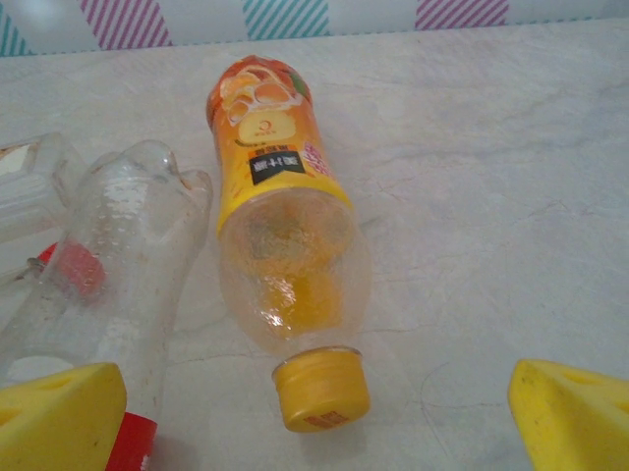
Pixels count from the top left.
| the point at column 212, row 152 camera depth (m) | 0.28 |
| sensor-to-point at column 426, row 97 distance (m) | 0.29 |
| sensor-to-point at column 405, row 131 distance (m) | 0.27 |
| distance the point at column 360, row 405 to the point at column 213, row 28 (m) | 0.42 |
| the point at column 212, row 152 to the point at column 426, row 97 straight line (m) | 0.17 |
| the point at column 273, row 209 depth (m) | 0.15 |
